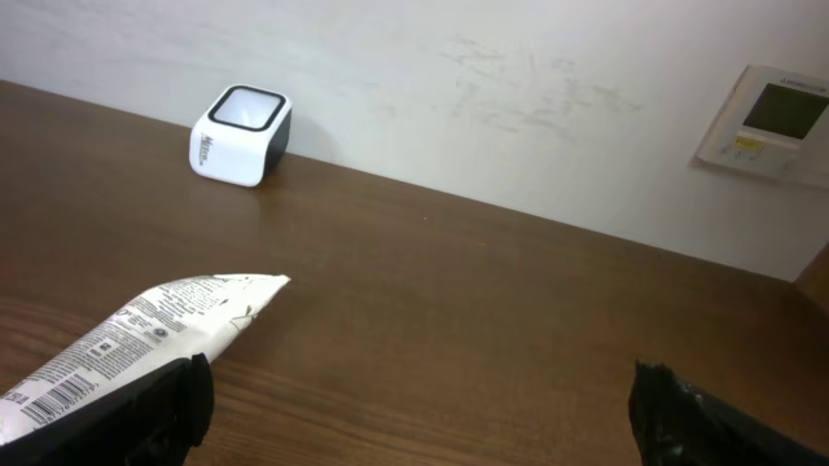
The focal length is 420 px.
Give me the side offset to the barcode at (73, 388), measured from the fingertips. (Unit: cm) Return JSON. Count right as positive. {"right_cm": -16.5}
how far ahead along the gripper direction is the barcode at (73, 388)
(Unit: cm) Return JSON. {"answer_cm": 8.0}
